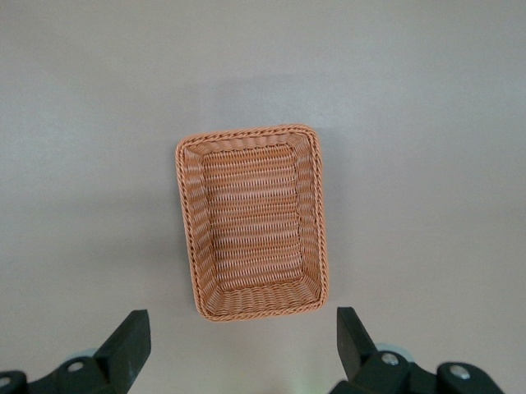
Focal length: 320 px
**Question:** Let's figure out how wide the basket is. [centimeters]
**Answer:** 24.3 cm

**Question:** How long would the basket be if I held it up to a ruler? [centimeters]
**Answer:** 34.1 cm

**Question:** If I'm looking through this camera, how far away is the basket? [centimeters]
**Answer:** 60.4 cm

